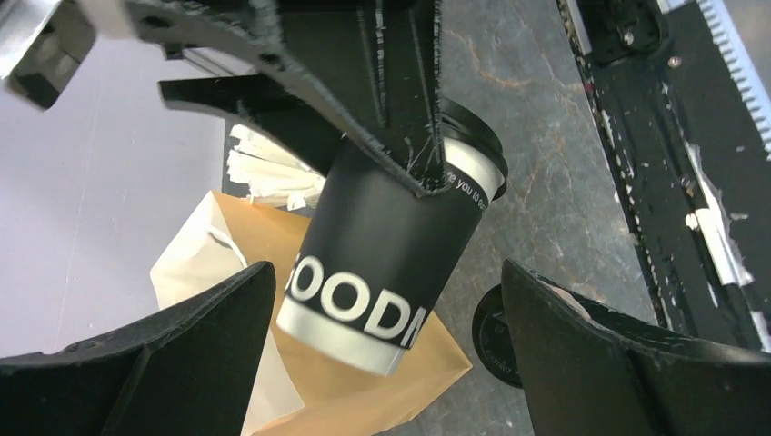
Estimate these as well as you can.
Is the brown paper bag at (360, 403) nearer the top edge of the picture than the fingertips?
no

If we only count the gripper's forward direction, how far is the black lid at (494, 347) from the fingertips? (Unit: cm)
5

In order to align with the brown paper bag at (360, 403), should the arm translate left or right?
left

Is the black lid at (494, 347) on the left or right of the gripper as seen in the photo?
right

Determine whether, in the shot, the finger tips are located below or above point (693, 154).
below

